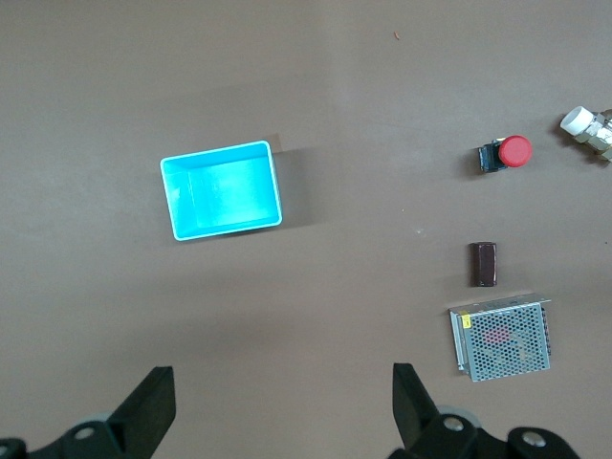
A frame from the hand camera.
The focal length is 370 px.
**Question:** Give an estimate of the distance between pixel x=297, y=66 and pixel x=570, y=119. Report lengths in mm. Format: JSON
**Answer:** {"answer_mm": 385}

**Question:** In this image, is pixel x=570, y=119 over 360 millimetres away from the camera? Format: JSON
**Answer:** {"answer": true}

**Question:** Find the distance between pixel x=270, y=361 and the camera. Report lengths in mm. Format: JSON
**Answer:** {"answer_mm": 572}

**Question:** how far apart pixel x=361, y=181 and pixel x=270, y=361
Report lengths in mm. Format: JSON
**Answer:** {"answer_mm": 309}

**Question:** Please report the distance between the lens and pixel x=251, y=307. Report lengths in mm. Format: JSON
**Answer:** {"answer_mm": 565}

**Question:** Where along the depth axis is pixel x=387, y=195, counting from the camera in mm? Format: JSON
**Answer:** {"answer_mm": 541}

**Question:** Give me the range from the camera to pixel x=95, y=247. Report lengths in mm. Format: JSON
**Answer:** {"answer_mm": 567}

